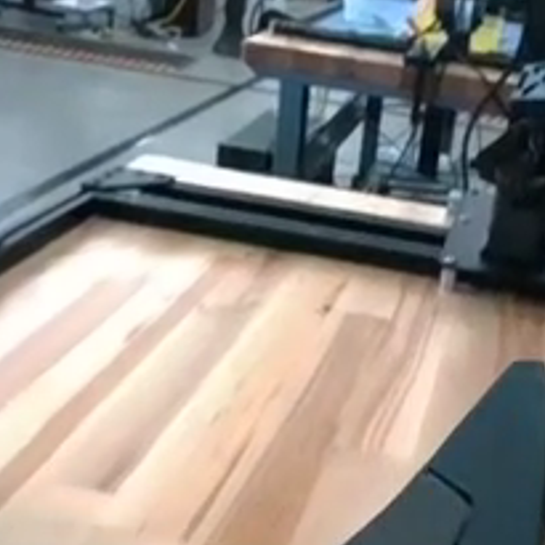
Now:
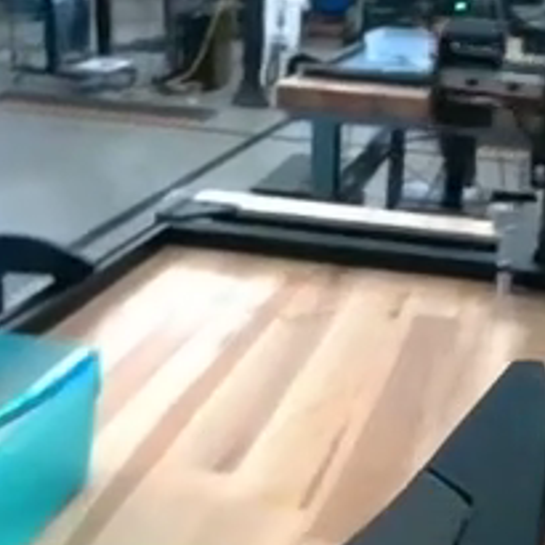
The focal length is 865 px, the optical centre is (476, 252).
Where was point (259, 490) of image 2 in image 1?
[139, 515]
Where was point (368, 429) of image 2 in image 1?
[273, 445]
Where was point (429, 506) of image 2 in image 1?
on the gripper
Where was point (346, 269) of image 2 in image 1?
[282, 255]
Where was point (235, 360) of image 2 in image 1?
[141, 356]
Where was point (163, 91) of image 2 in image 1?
[142, 34]
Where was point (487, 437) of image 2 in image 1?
on the gripper
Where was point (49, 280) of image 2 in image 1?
out of view
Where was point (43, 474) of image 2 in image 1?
out of view
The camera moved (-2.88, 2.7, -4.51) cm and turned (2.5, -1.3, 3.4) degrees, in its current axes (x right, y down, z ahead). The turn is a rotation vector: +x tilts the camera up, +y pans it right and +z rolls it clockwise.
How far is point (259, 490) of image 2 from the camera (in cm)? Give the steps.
In image 1: (139, 515)
Lens distortion: small
With the camera's turn undone = (139, 515) rotated by (-2.5, 1.3, -3.4) degrees = (174, 574)
Disparity in x = 174 - 259 = -85 px
Pixels from centre = 174 - 476 = -302 px
Depth = (focal length × move right - pixels from centre × move ahead) / disparity = (865 × (-2.88) - (-302) × (-4.51)) / (-85) = (-2491.2 - 1362.02) / (-85) = -3853.22 / (-85) = 45.3 cm
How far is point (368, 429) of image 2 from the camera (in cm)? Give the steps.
In image 1: (273, 445)
Lens distortion: small
With the camera's turn undone = (273, 445) rotated by (-2.5, 1.3, -3.4) degrees = (304, 495)
Disparity in y = 495 - 429 = 66 px
Pixels from centre = 495 - 252 = 243 px
Depth = (focal length × move down - pixels from centre × move ahead) / disparity = (865 × 2.7 - 243 × (-4.51)) / 66 = (2335.5 - (-1095.93)) / 66 = 3431.43 / 66 = 52.0 cm
